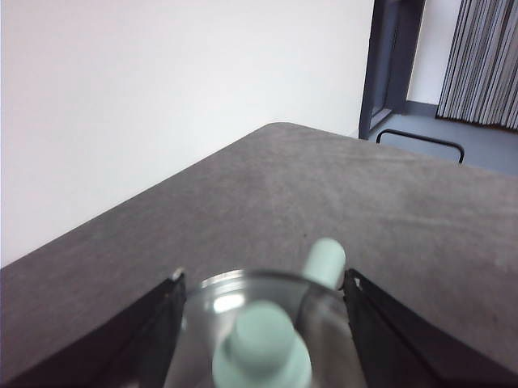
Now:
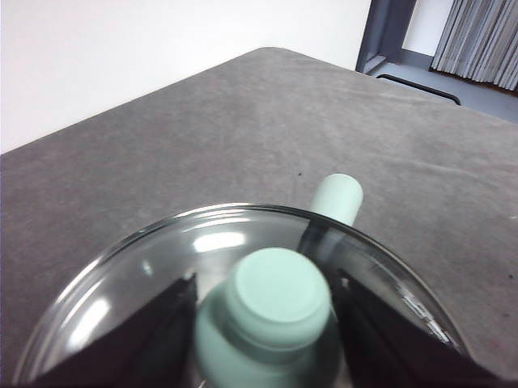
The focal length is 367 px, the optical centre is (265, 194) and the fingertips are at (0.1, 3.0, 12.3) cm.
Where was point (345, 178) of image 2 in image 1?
[331, 242]
